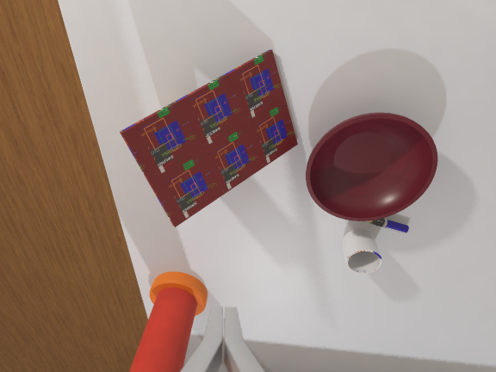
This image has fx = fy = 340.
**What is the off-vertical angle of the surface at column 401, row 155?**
56°

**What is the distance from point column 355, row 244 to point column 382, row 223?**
3.9 cm

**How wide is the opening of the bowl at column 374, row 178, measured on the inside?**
11.2 cm

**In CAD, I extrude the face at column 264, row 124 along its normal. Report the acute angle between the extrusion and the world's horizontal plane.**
49°

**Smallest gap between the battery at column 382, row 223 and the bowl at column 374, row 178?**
2.8 cm

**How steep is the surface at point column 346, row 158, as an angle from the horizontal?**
0°

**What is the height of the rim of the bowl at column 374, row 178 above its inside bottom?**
3.2 cm

